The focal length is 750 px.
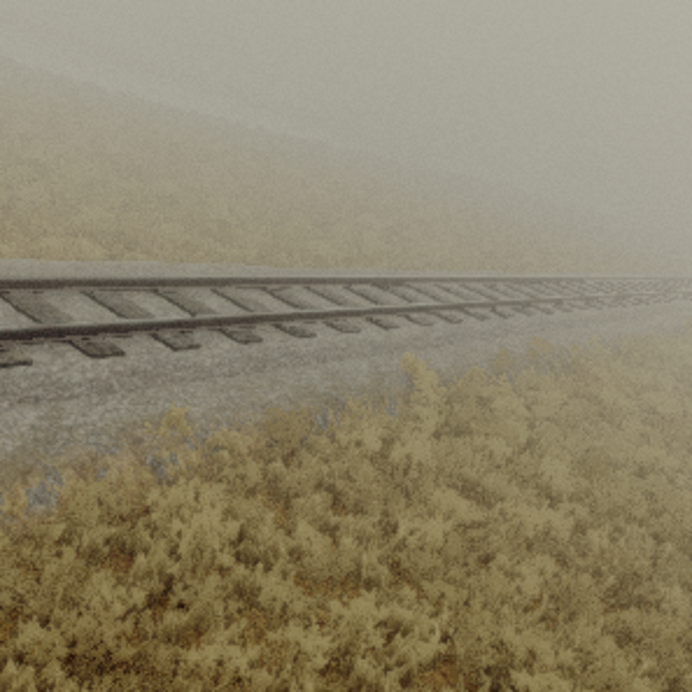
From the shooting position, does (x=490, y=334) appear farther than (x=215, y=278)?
Yes

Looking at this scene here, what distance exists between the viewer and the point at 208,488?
24.7ft

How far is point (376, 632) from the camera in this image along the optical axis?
19.6 feet

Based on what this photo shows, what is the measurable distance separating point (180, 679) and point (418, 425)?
5520 mm

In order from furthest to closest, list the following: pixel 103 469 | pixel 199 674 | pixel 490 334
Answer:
pixel 490 334 > pixel 103 469 > pixel 199 674

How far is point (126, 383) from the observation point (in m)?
8.89

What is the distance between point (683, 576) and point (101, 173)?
57.7 ft

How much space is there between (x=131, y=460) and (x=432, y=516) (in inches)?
125

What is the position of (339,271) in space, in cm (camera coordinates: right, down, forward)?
(-6, -165, 1697)

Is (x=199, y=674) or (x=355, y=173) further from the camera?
(x=355, y=173)

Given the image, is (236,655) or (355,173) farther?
(355,173)

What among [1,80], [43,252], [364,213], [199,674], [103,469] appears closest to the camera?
[199,674]

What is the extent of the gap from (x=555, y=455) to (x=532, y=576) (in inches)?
154

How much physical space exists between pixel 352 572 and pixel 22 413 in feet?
11.7

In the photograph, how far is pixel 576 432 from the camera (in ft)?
37.9

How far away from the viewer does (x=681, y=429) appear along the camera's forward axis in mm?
12613

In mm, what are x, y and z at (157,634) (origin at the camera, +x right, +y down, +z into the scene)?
(-1385, 2194, 5860)

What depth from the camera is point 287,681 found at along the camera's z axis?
5.51m

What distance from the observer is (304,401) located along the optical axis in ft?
32.3

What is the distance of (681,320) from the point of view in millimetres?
23781

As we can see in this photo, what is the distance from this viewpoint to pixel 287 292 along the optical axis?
1350 centimetres
